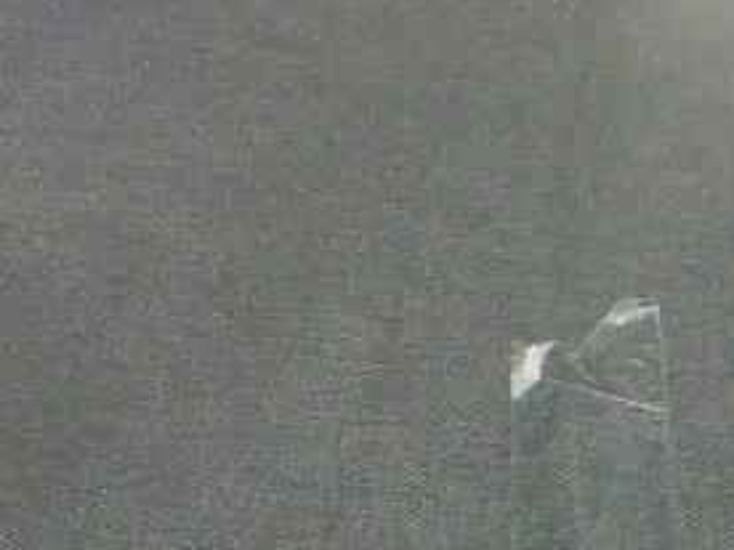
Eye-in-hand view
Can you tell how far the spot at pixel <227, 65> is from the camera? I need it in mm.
453mm
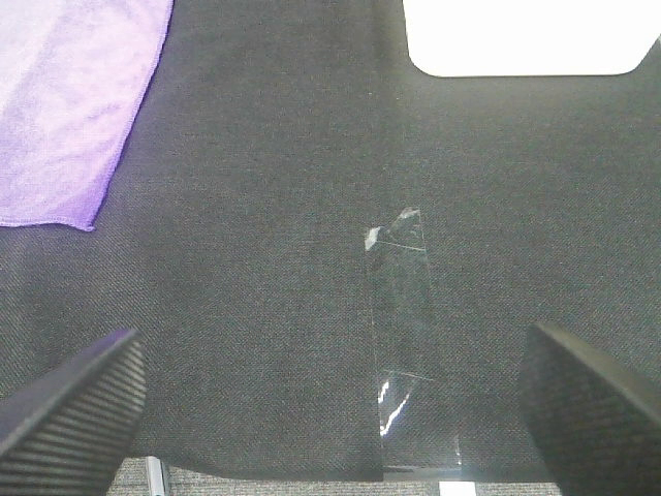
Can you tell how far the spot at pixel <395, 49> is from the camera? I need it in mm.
502mm
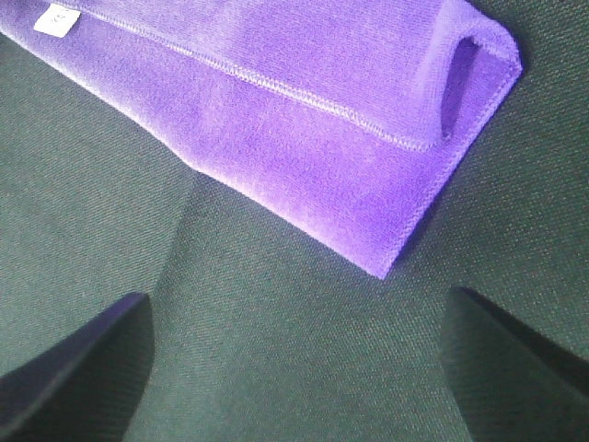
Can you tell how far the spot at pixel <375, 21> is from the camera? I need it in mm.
211mm
